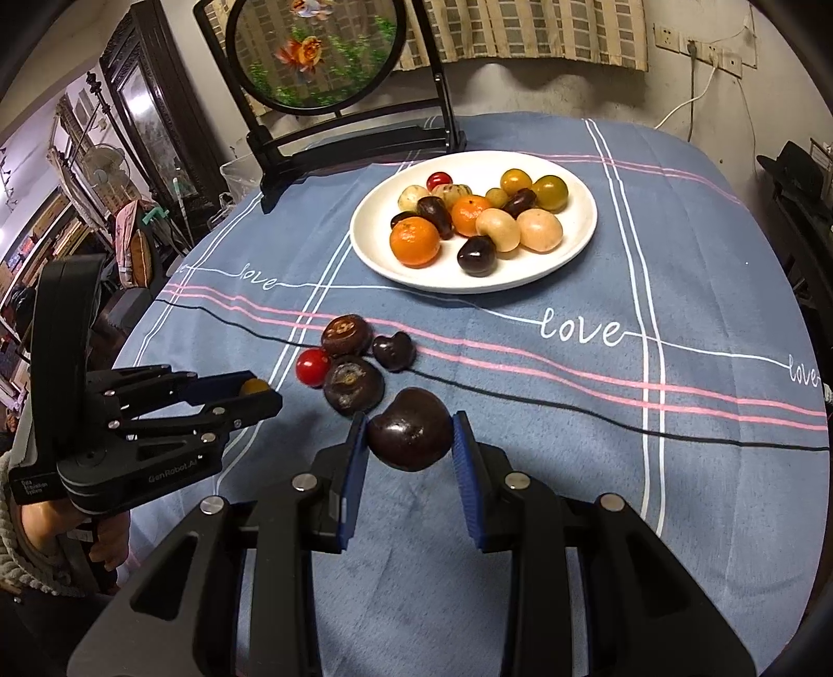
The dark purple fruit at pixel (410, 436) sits 10.9 centimetres from the camera.
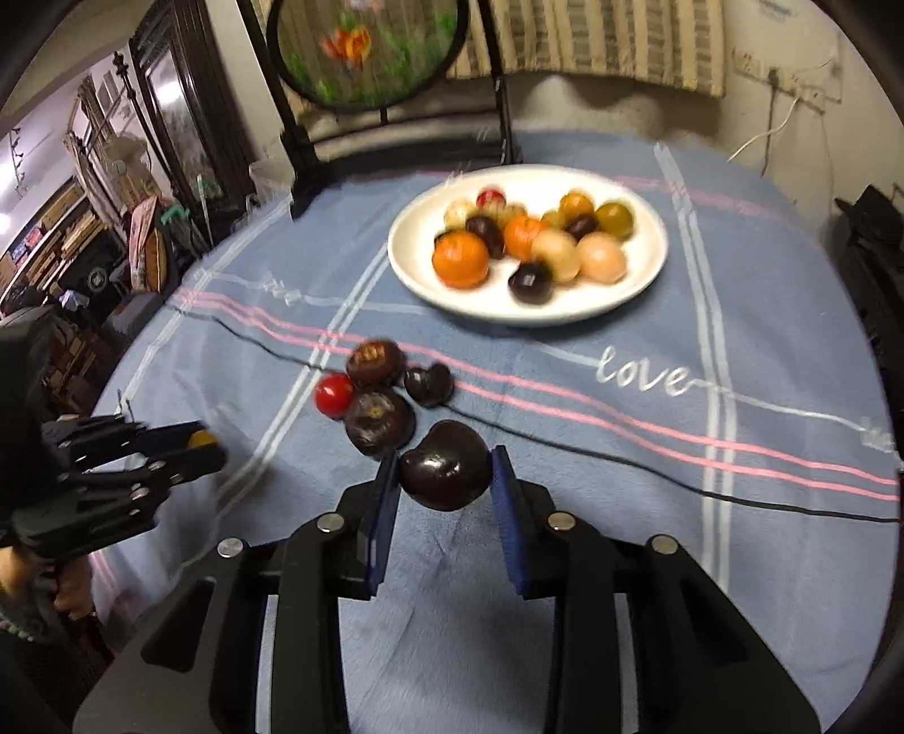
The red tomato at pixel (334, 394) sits 22.9 centimetres from the camera.
